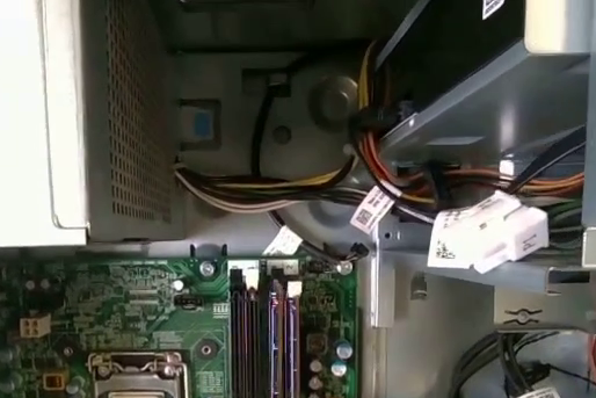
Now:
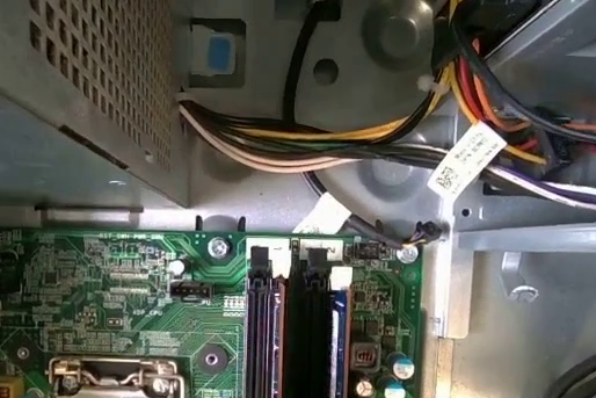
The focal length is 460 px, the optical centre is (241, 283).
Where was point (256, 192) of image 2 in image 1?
[234, 223]
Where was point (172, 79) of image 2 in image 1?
[169, 156]
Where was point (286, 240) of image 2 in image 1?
[257, 261]
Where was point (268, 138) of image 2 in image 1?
[240, 189]
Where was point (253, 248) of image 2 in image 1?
[231, 270]
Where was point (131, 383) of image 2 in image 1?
[148, 369]
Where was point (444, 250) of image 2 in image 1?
[374, 262]
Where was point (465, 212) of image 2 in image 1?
[387, 235]
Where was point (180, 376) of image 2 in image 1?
[183, 363]
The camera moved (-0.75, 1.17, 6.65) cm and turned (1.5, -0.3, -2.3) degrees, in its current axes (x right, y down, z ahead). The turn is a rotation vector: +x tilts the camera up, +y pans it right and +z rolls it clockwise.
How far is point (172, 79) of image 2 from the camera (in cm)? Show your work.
In image 1: (169, 156)
Lens distortion: small
Without the rotation = (169, 156) rotated by (-1.5, 0.3, 2.3) degrees = (177, 166)
Shift in y = 166 - 79 = 87 px
Pixels from centre = 166 - 283 = -117 px
Depth = (focal length × move down - pixels from centre × move ahead) / shift = (460 × 1.17 - (-117) × 6.65) / 87 = (538.2 - (-778.05)) / 87 = 1316.25 / 87 = 15.1 cm
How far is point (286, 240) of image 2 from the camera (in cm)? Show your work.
In image 1: (257, 261)
Lens distortion: small
Without the rotation = (257, 261) rotated by (-1.5, 0.3, 2.3) degrees = (260, 274)
Shift in y = 274 - 240 = 34 px
Pixels from centre = 274 - 283 = -9 px
Depth = (focal length × move down - pixels from centre × move ahead) / shift = (460 × 1.17 - (-9) × 6.65) / 34 = (538.2 - (-59.85)) / 34 = 598.05 / 34 = 17.6 cm
